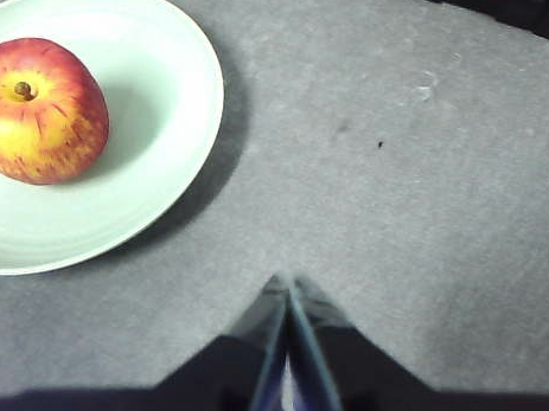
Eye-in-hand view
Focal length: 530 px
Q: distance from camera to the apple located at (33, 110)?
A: About 26 cm.
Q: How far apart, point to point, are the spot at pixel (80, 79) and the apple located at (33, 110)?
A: About 3 cm.
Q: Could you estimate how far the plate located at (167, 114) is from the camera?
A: About 33 cm.
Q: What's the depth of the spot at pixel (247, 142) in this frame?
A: About 32 cm.
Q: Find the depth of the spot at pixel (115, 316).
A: About 28 cm.
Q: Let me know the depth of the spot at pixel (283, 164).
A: About 31 cm.
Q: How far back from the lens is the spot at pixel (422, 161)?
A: About 30 cm.
